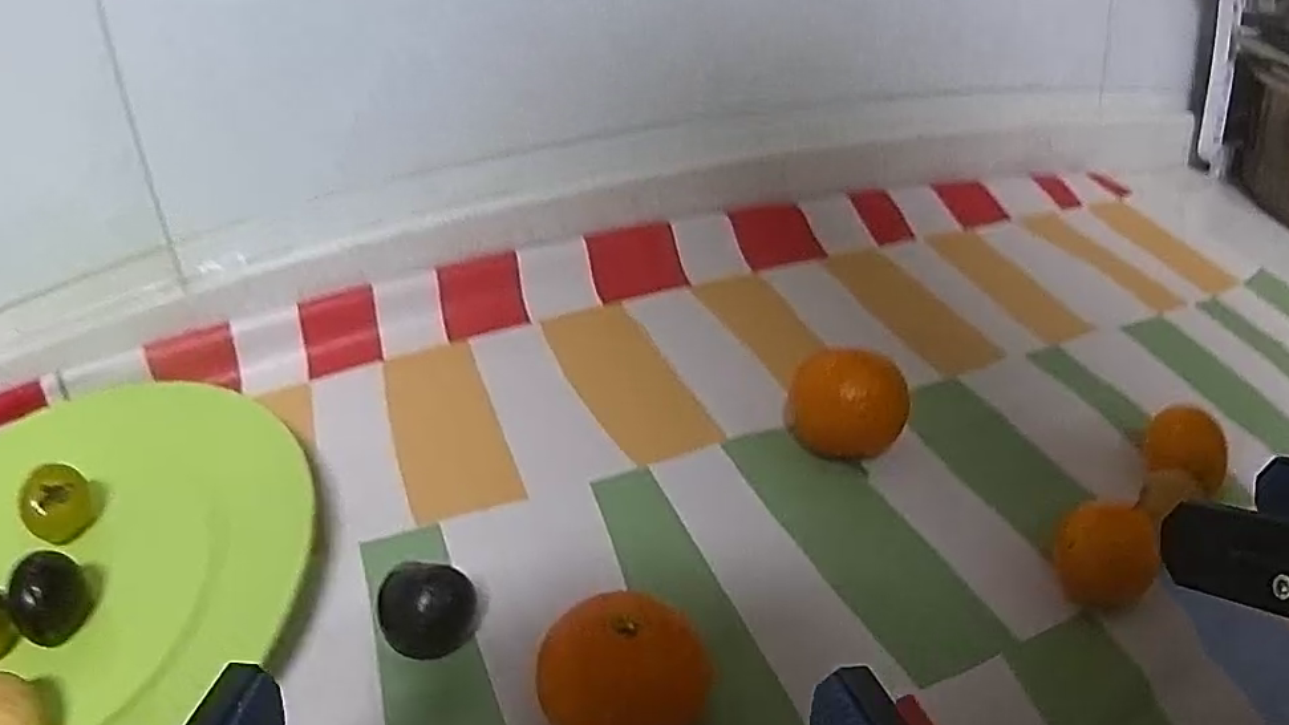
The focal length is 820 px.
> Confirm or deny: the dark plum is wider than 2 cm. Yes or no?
yes
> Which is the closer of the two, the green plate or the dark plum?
Closer: the dark plum
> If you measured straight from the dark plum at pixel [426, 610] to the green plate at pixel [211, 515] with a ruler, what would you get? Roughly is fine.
Somewhere around 10 cm.
